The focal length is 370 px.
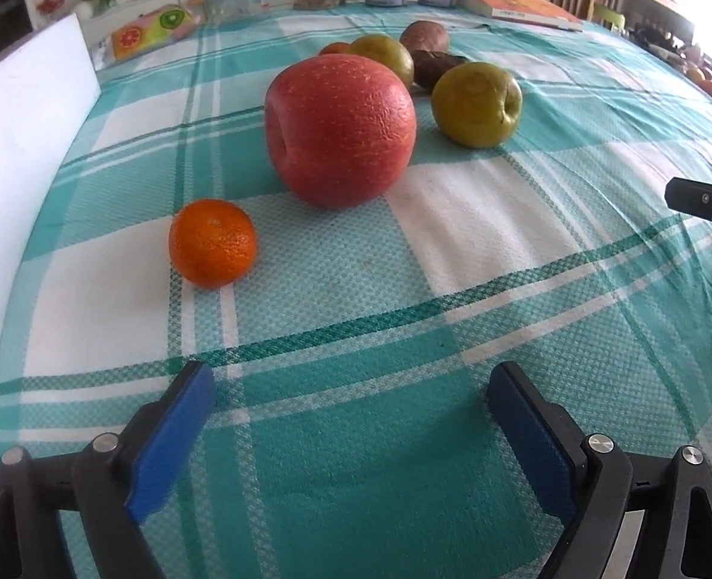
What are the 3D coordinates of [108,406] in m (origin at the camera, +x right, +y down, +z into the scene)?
(-0.089, 0.045, 0.108)

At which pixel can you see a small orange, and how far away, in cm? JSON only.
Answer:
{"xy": [213, 243], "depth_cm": 12.3}

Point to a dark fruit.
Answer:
[436, 69]

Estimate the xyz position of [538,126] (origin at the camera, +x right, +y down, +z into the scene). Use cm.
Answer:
(12.7, -10.9, 21.4)

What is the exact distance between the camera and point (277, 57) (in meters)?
0.285

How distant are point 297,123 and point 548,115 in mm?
206

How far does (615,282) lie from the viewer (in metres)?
0.138

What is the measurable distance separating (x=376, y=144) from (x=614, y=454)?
0.401 ft

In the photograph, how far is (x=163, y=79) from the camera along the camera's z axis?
27.6cm

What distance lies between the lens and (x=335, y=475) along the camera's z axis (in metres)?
0.100

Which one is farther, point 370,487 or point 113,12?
point 113,12

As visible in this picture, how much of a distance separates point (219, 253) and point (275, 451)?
2.74 inches

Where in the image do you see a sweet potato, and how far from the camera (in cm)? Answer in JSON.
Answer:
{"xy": [425, 38], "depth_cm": 24.1}

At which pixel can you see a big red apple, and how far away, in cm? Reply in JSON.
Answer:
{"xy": [340, 129], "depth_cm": 12.0}

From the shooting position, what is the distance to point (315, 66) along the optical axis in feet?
0.393

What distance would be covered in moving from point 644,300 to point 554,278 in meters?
0.050

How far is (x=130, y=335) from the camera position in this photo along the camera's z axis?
0.412 ft

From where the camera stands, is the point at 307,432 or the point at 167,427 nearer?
the point at 167,427

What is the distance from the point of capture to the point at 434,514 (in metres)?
0.092

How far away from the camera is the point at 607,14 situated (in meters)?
1.292

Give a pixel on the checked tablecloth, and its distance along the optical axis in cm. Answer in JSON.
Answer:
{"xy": [412, 300], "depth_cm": 13.6}

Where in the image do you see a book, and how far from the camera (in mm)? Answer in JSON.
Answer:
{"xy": [520, 9], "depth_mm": 399}
